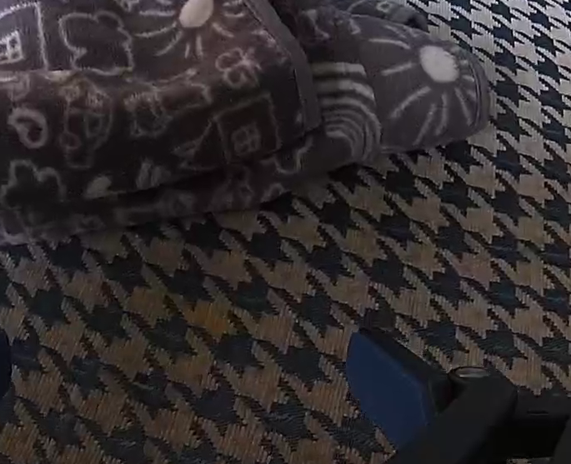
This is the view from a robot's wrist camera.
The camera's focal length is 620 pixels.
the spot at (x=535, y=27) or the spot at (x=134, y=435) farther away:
the spot at (x=535, y=27)
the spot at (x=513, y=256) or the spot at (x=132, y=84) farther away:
the spot at (x=513, y=256)
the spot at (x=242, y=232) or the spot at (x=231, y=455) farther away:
the spot at (x=242, y=232)
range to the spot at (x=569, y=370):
0.217 meters
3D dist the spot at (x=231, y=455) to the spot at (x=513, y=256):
0.137 meters
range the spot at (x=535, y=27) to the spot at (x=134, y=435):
0.291 meters
